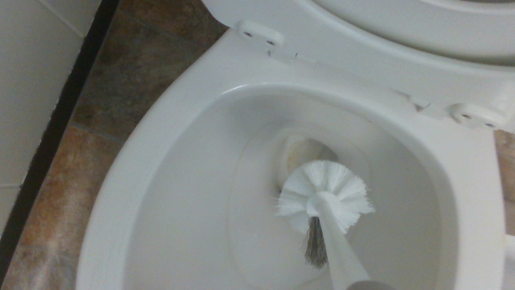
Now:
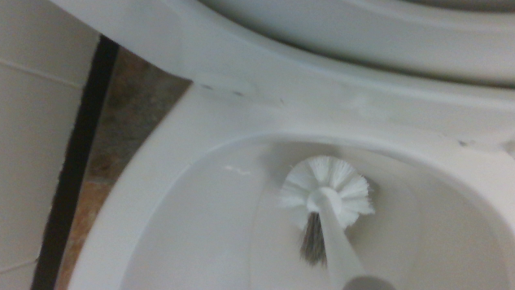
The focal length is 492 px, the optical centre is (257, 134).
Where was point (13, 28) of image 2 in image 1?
out of view
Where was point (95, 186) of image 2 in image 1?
[77, 131]
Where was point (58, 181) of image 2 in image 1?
[50, 118]
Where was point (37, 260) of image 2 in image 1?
[21, 186]
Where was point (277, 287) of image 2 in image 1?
[246, 221]
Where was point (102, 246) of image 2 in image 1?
[138, 149]
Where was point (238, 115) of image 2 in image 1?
[258, 63]
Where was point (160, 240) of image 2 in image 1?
[177, 156]
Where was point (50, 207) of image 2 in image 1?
[40, 140]
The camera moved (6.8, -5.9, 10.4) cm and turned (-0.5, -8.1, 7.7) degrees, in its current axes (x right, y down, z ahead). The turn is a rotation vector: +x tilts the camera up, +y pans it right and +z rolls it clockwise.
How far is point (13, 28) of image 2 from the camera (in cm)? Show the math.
In image 1: out of view, so can't triangulate
Estimated depth ≈ 51.9 cm
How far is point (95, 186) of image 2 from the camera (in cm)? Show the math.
In image 1: (77, 131)
Lens distortion: small
Corrected for the turn = (77, 131) rotated by (0.5, 8.1, -7.7) degrees = (153, 146)
Shift in x = 153 − 95 = 58 px
Pixels from centre = 153 − 257 = -104 px
Depth = (focal length × move right − pixels from centre × move ahead) ÷ shift = (492 × 6.8 − (-104) × 10.4) ÷ 58 = (3345.6 − (-1081.6)) ÷ 58 = 4427.2 ÷ 58 = 76.3 cm
